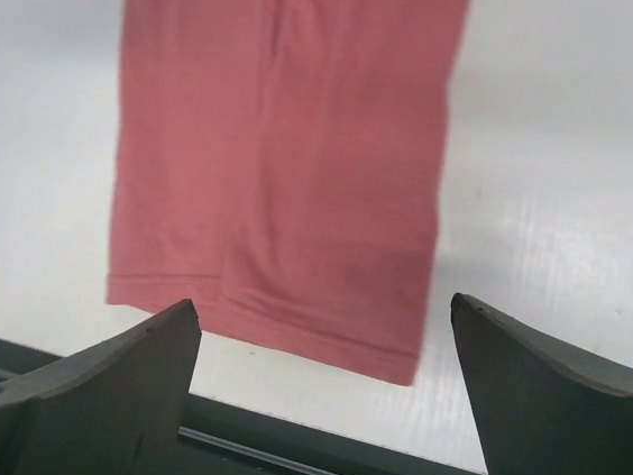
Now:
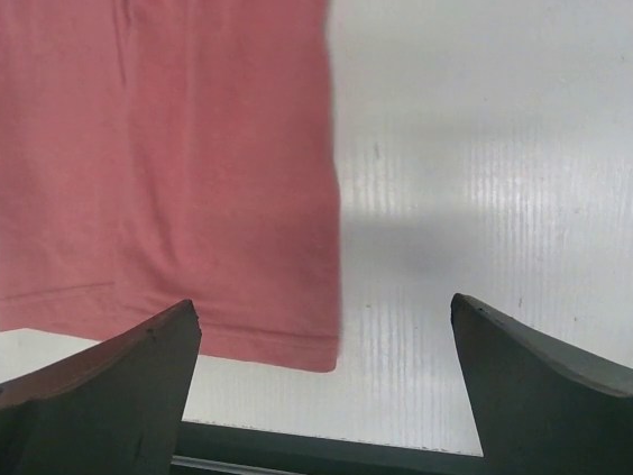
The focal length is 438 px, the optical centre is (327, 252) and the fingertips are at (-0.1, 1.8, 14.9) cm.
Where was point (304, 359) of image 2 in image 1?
[385, 371]
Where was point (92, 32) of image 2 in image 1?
[240, 58]
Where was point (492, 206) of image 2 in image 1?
[580, 257]
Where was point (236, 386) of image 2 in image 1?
[316, 388]
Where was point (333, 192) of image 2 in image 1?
[434, 224]
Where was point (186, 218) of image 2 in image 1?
[295, 229]
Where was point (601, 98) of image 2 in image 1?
out of view
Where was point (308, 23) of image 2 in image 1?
[434, 75]
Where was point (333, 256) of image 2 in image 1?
[425, 282]
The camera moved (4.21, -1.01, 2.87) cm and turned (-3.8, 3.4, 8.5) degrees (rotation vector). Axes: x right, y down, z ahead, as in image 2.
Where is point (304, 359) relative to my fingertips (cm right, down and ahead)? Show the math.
Same point in image 1: (385, 371)
Lens distortion: small
Corrected for the turn = (385, 371) rotated by (3.8, -3.4, -8.5) degrees = (373, 332)
Shift in x = 373 − 304 = 69 px
Pixels from centre = 373 − 327 = 46 px
Depth = (focal length × move right − pixels from centre × move ahead) / shift = (438 × 4.21 − 46 × 2.87) / 69 = (1843.98 − 132.02) / 69 = 1711.96 / 69 = 24.8 cm
Right of the camera = (x − centre x) × depth / focal length = (304 − 327) × 24.8 / 438 = -1.3 cm
Down from the camera = (y − centre y) × depth / focal length = (359 − 252) × 24.8 / 438 = 6.1 cm
Offset = (right, down, depth) − fingertips = (-1.3, 6.1, 24.8) − (-0.1, 1.8, 14.9) = (-1.2, 4.3, 9.9) cm
Between the fingers? no
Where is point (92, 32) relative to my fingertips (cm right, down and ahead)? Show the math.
Same point in image 1: (240, 58)
Lens distortion: small
Corrected for the turn = (240, 58) rotated by (3.8, -3.4, -8.5) degrees = (178, 37)
Shift in x = 178 − 92 = 86 px
Pixels from centre = 178 − 327 = -149 px
Depth = (focal length × move right − pixels from centre × move ahead) / shift = (438 × 4.21 − (-149) × 2.87) / 86 = (1843.98 − (-427.63)) / 86 = 2271.61 / 86 = 26.4 cm
Right of the camera ≈ -14.3 cm
Down from the camera ≈ -13.4 cm
Offset = (right, down, depth) − fingertips = (-14.3, -13.4, 26.4) − (-0.1, 1.8, 14.9) = (-14.2, -15.2, 11.5) cm
Between the fingers? no
